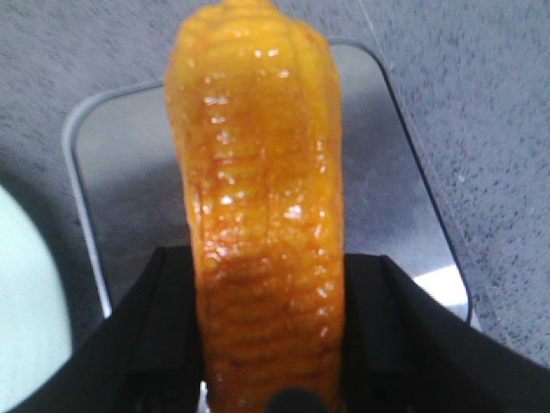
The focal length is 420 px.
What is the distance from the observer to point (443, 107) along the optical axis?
223 millimetres

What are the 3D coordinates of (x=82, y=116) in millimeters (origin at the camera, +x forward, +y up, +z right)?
(168, 28, -76)

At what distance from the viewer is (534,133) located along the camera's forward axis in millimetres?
226

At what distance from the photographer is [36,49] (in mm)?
204

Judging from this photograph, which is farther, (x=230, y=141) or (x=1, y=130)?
(x=1, y=130)

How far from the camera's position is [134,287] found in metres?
0.095

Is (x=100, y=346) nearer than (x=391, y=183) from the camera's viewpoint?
Yes

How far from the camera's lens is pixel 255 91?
0.088m

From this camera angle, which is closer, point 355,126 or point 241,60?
point 241,60

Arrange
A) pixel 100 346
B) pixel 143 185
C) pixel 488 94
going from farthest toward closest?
1. pixel 488 94
2. pixel 143 185
3. pixel 100 346

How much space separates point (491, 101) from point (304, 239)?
0.184m

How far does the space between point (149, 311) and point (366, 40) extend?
18.8 centimetres

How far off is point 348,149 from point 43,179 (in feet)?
0.446

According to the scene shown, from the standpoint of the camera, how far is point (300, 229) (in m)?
0.090

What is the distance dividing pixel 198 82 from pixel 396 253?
112 mm

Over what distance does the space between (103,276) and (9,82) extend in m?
0.110

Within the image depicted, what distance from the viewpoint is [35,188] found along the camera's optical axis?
0.622 ft

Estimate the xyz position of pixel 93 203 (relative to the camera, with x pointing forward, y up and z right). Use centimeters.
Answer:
(16.3, -0.6, -7.0)

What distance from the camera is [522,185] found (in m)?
0.219

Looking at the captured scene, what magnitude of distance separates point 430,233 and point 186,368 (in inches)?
4.73

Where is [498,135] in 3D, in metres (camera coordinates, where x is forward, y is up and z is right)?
(0.223, 0.027, 0.117)

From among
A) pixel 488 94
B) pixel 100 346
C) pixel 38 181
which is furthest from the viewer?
pixel 488 94

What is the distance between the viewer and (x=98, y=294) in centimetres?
18.5
